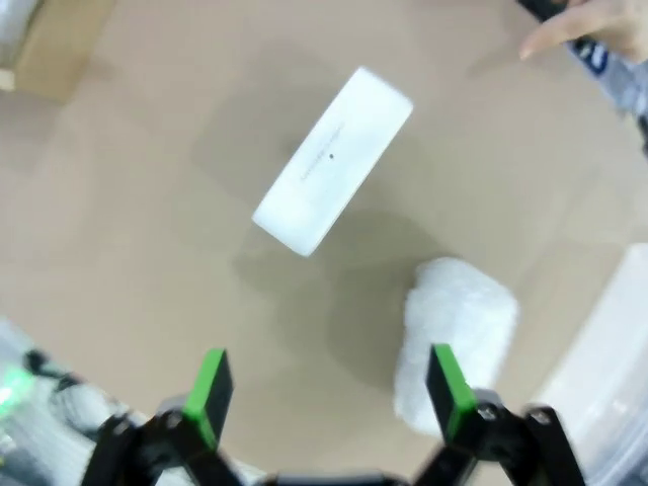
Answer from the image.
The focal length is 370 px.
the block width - 4.8 centimetres
